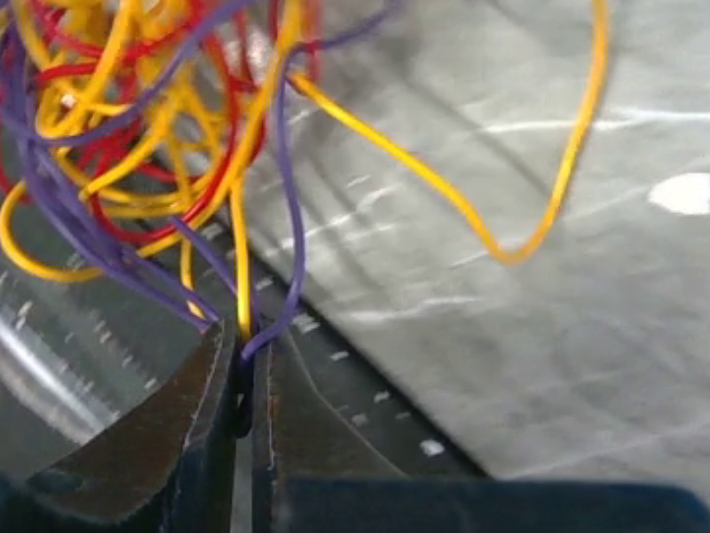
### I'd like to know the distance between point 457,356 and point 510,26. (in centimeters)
7.2

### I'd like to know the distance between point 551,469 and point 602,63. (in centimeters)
8.9

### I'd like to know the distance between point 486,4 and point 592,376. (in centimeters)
8.2

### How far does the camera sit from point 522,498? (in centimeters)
3.4

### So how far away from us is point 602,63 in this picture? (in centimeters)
15.7

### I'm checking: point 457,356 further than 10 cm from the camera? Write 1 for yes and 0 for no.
1

